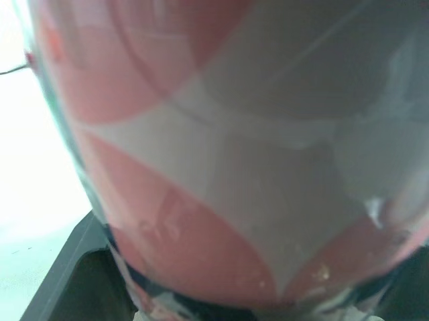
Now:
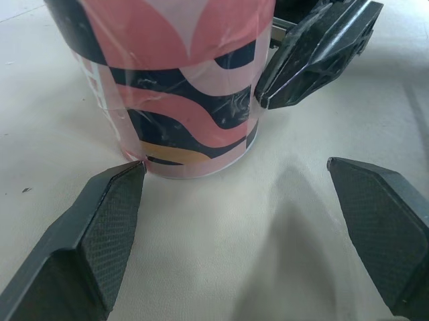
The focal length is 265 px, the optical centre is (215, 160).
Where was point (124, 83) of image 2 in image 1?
moved
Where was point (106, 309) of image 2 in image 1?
on the gripper
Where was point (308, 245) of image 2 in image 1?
out of view
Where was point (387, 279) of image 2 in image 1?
on the gripper
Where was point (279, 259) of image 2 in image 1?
out of view
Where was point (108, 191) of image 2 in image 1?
on the gripper
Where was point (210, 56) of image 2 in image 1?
moved
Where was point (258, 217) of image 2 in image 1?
out of view
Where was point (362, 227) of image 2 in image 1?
on the gripper
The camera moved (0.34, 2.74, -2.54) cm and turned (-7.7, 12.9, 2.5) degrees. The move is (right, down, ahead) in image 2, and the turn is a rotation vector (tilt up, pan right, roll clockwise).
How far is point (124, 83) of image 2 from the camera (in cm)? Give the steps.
Same point in image 1: it moved, so can't triangulate
Estimated depth ≈ 7.4 cm
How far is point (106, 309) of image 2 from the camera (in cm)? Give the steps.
Same point in image 1: it moves with the camera, so can't triangulate
Estimated depth ≈ 6.4 cm
